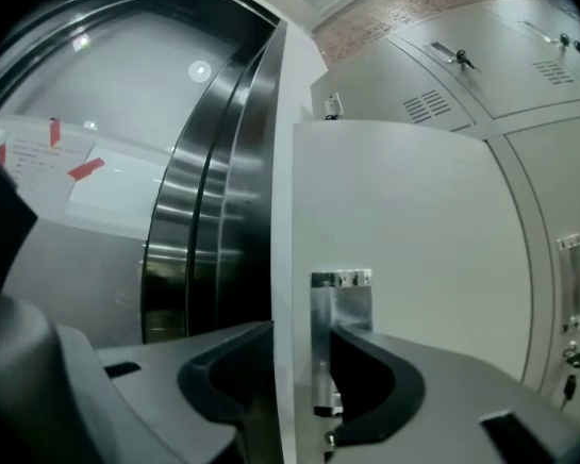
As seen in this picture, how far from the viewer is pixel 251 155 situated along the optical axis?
9.55 inches

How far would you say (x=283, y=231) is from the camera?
0.26 meters

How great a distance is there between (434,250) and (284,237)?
19.9 centimetres

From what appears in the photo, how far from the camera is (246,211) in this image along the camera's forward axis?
214 millimetres

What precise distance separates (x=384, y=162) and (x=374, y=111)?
0.25 m

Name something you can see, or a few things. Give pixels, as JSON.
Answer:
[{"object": "metal handle plate", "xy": [345, 305]}]

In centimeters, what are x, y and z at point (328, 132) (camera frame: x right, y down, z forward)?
(3.2, -8.7, 12.5)

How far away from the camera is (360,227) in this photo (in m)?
0.10

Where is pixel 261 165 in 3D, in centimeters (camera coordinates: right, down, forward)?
(-4.7, -10.8, 25.1)

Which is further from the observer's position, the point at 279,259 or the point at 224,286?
the point at 279,259

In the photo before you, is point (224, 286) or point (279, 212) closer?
point (224, 286)

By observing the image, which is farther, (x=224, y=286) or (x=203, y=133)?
(x=203, y=133)

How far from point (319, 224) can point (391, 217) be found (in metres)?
0.05

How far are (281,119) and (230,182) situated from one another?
22.8cm

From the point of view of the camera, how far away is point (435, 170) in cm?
10.2

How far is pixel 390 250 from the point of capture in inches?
3.76

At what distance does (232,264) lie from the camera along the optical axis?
18.4 cm

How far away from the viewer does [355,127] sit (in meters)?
0.12
